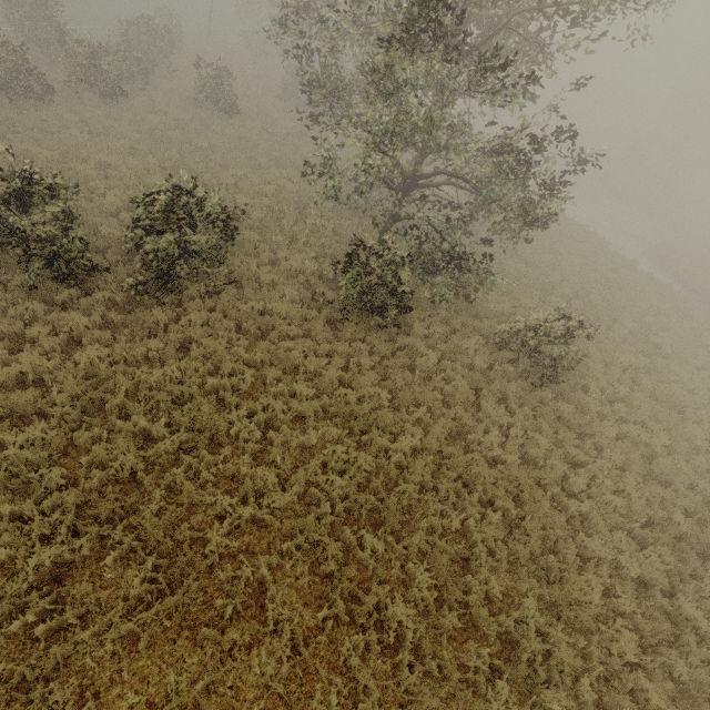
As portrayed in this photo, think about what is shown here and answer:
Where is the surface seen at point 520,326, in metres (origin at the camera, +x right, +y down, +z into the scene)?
(5.33, -0.91, 11.40)

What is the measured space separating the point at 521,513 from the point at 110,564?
7.77m

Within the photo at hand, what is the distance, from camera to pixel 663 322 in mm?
18750

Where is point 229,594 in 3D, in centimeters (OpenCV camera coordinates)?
(-196, 373, 554)

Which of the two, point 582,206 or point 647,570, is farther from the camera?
point 582,206

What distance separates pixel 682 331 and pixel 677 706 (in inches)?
702

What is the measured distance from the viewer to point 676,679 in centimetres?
645

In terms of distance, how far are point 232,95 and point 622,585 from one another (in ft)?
91.7

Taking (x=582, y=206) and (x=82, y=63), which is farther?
(x=582, y=206)

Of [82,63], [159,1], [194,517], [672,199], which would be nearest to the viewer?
[194,517]

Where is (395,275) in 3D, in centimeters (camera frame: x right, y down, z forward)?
(111, -218, 976)

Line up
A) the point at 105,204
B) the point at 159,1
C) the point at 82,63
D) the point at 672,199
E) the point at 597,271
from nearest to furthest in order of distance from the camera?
the point at 105,204 → the point at 82,63 → the point at 597,271 → the point at 159,1 → the point at 672,199

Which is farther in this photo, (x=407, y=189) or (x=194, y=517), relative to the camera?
(x=407, y=189)

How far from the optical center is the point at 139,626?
507 centimetres

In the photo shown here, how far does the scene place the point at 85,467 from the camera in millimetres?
6324

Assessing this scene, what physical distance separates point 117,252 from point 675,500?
16768 millimetres

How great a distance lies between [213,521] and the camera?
6266 millimetres

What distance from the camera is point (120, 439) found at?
628 centimetres

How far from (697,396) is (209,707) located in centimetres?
1776

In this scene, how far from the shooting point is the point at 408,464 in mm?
8180

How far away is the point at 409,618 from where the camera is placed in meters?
5.96

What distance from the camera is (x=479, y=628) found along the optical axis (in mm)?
6266
